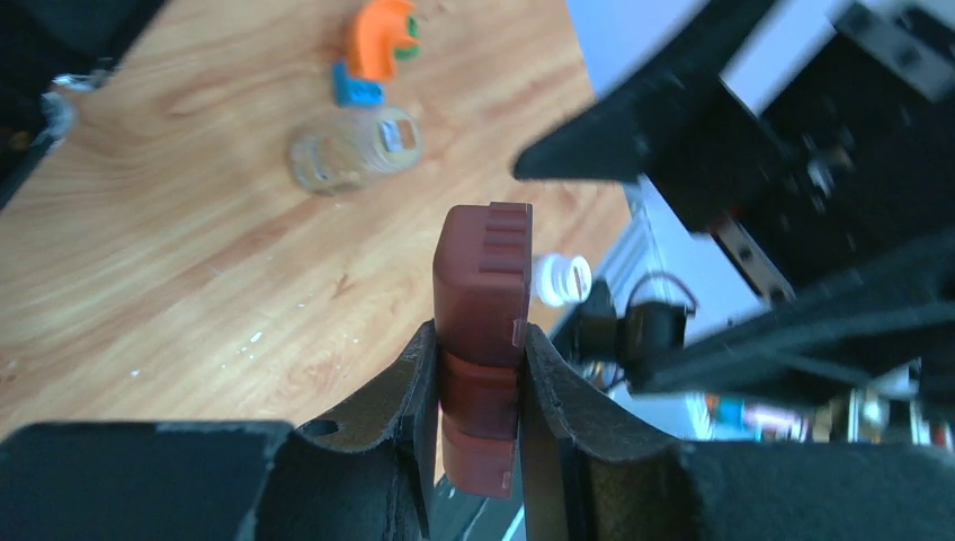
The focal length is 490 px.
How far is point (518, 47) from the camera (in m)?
0.572
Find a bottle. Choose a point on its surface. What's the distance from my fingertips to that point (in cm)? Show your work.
Where the fingertips would meet: pixel (481, 332), depth ≈ 14.9 cm
Bottle: pixel (356, 147), depth ≈ 30.2 cm
Forward = object depth − fingertip depth = 30.2 − 14.9 = 15.3 cm
Right of the fingertips ≈ -7.9 cm
Down from the fingertips ≈ -9.7 cm
Distance = √(forward² + right² + down²) = √(15.3² + (-7.9)² + (-9.7)²) = 19.8 cm
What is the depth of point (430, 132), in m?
0.458
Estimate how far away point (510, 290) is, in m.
0.104
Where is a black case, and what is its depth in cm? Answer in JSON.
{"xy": [68, 38], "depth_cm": 22.0}
